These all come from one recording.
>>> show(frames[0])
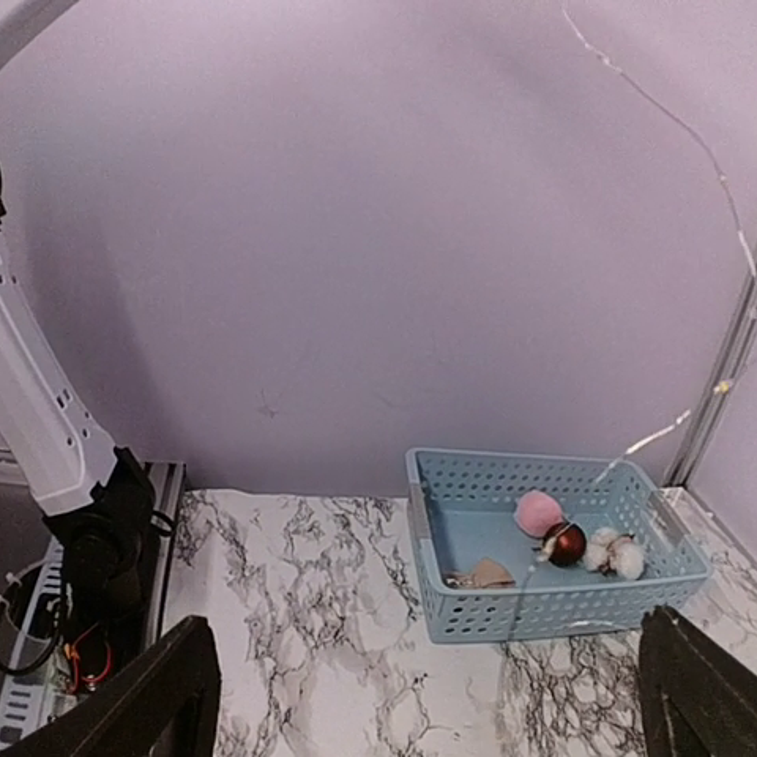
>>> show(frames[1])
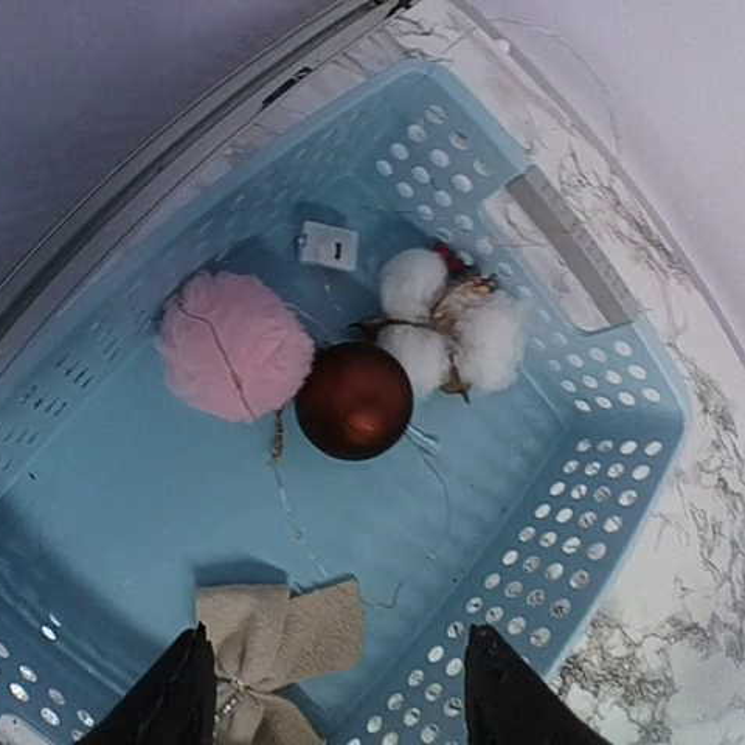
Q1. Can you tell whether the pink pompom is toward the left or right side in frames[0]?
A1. right

